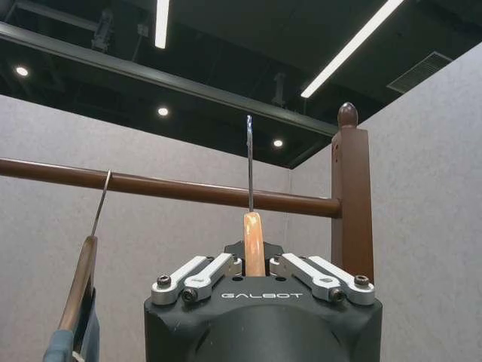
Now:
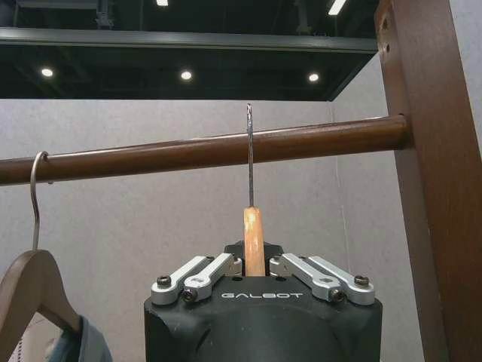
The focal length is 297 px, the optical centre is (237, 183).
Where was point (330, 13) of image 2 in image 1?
[302, 94]
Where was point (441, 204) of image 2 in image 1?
[357, 252]
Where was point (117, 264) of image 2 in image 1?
[52, 280]
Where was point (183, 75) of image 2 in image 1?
[160, 111]
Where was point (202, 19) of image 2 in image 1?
[191, 68]
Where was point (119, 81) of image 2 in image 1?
[94, 99]
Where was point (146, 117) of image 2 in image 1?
[123, 143]
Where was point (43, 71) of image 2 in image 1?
[18, 69]
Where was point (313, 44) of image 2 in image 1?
[284, 116]
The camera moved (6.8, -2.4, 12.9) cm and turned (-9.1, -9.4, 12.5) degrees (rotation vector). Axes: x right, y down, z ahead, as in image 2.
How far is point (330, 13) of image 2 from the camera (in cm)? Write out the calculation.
In image 1: (302, 94)
Lens distortion: small
Without the rotation = (302, 94) rotated by (9.1, 9.4, -12.5) degrees = (332, 15)
Shift in x = 332 - 330 = 2 px, too small to triangulate
Depth by eye ~ 330.2 cm
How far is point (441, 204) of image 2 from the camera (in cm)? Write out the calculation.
In image 1: (357, 252)
Lens distortion: small
Without the rotation = (357, 252) rotated by (9.1, 9.4, -12.5) degrees = (423, 173)
Shift in y = 173 - 204 = -31 px
Pixels from centre = 173 - 183 = -10 px
Depth = (focal length * move down - pixels from centre * move ahead) / shift = (297 * (-2.4) - (-10) * 12.9) / (-31) = (-712.8 - (-129)) / (-31) = -583.8 / (-31) = 18.8 cm
